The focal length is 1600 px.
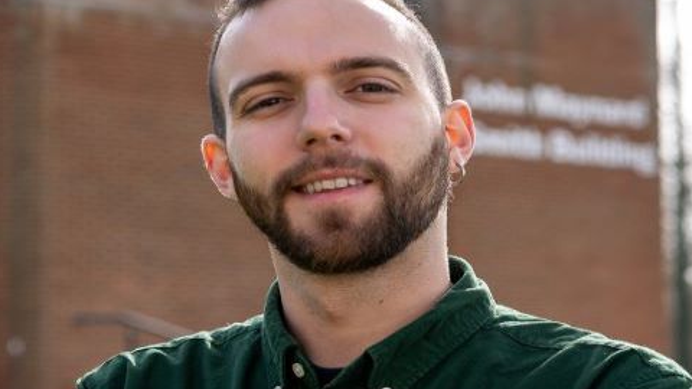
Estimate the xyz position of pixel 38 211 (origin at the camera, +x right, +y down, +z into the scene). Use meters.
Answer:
(-3.76, 0.20, 19.81)

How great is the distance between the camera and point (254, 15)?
2.64m

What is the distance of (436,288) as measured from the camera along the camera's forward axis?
259 cm

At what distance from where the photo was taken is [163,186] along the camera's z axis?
67.6ft

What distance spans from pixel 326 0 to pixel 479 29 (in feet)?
69.7

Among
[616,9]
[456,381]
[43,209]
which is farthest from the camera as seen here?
[616,9]

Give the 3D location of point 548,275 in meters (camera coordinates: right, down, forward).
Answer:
(3.04, 1.22, 23.97)

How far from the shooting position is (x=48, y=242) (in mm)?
19793

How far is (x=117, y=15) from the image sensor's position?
20375 millimetres

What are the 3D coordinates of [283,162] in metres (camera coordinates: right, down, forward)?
(-0.10, -0.05, 2.50)

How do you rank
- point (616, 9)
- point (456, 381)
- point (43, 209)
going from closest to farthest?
point (456, 381) < point (43, 209) < point (616, 9)

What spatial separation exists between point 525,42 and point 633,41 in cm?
218

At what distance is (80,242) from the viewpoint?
20.0 m

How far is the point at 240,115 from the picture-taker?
2586mm

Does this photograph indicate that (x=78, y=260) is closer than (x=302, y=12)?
No

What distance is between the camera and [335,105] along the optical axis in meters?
2.49

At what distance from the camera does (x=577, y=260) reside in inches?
958

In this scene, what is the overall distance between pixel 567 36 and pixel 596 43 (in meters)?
0.58

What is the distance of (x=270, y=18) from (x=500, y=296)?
69.1 feet

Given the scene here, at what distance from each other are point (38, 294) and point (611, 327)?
373 inches

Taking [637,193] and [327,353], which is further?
[637,193]

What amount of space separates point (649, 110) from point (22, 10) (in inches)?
411
